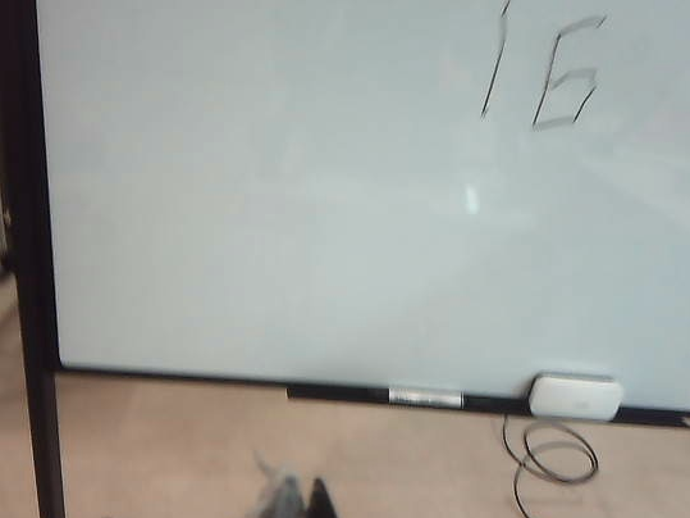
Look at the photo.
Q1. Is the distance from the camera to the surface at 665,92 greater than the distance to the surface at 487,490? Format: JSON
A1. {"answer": false}

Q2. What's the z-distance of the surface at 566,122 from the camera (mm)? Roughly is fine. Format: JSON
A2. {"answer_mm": 658}

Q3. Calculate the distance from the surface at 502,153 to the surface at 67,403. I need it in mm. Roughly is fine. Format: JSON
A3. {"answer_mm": 1509}

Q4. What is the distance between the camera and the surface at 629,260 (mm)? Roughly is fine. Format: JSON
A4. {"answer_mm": 744}

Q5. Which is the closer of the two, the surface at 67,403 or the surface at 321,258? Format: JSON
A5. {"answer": "surface at 321,258"}

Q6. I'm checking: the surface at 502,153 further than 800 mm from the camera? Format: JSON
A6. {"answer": false}

